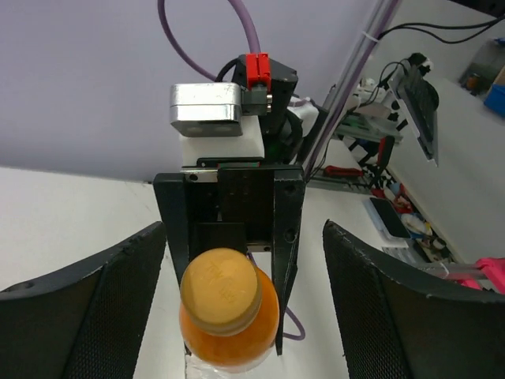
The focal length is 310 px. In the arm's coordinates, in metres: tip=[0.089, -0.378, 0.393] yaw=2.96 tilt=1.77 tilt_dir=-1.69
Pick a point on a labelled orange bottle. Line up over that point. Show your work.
Labelled orange bottle: at (229, 313)
Spot straight below the gripper: (233, 261)
Error right in the picture ≈ 0.002 m
Error up in the picture ≈ -0.025 m
Picture right, in the arm's axes = (cos(yaw), sin(yaw)) = (cos(2.96), sin(2.96)) = (-0.984, 0.181)
Picture up, in the arm's axes = (-sin(yaw), cos(yaw)) = (-0.181, -0.984)
Move = error right × picture right + error up × picture up = 0.002 × (-0.984, 0.181) + (-0.025) × (-0.181, -0.984) = (0.003, 0.025) m
Target = tip + move = (0.089, -0.378) + (0.003, 0.025) = (0.092, -0.353) m
Length of the move = √(0.003² + 0.025²) = 0.025 m
Lined up to begin with (within 0.02 m)? 0.025 ≥ 0.02, so no
